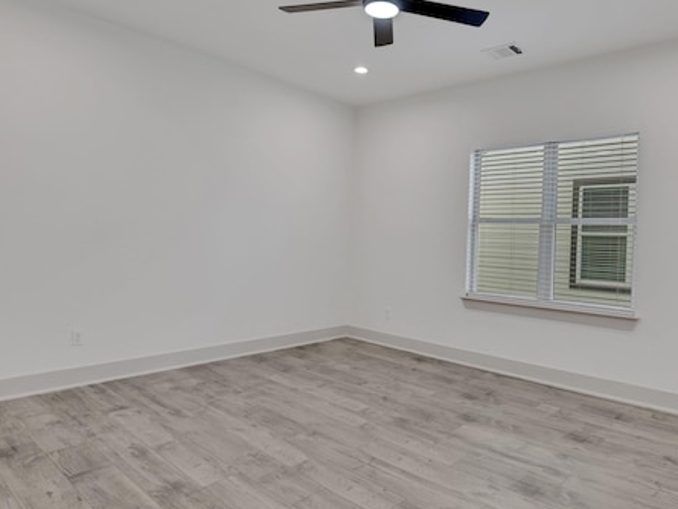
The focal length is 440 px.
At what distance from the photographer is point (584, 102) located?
3683 millimetres

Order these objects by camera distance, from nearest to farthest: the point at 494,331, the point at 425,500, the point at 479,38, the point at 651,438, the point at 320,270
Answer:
1. the point at 425,500
2. the point at 651,438
3. the point at 479,38
4. the point at 494,331
5. the point at 320,270

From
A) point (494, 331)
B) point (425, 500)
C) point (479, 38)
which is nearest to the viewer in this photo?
point (425, 500)

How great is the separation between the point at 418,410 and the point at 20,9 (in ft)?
13.4

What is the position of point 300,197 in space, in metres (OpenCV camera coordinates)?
(-0.42, -0.66, 5.19)

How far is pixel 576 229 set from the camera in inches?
150

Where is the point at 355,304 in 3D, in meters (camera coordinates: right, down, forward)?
(0.23, 0.63, 5.64)

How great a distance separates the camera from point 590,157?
3711 millimetres

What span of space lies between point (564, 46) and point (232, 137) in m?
3.15

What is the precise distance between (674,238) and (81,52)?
190 inches

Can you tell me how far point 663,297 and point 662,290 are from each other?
0.06 m

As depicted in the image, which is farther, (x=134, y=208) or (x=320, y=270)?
(x=320, y=270)

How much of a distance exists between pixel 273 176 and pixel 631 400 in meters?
3.99

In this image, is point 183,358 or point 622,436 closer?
point 622,436

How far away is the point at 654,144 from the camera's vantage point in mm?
3295

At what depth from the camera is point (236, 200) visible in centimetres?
465

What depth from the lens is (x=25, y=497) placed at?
2.20m

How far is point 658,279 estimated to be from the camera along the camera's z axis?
325 centimetres

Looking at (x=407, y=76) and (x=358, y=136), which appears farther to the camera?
(x=358, y=136)

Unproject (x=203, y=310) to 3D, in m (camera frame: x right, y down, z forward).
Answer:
(-1.29, 0.54, 4.46)

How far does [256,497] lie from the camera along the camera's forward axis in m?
2.16

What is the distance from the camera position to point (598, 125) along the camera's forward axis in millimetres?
3604

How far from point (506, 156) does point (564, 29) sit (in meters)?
1.31
